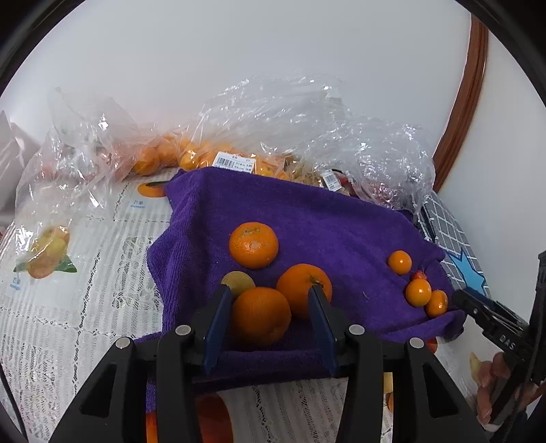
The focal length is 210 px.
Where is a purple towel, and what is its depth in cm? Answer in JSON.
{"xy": [345, 235], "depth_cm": 26.5}
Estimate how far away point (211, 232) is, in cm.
19.5
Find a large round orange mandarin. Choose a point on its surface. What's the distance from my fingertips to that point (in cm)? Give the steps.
Where the fingertips would meet: at (269, 290), depth ~ 13.1 cm
Large round orange mandarin: at (253, 243), depth ~ 16.7 cm
Forward = object depth - fingertip depth = 16.7 - 13.1 = 3.6 cm
Right of the fingertips ~ -1.3 cm
Down from the fingertips ~ -2.9 cm
Total distance = sqrt(forward**2 + right**2 + down**2) = sqrt(3.6**2 + (-1.3)**2 + (-2.9)**2) = 4.8 cm
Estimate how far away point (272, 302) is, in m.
0.122
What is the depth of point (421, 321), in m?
0.184
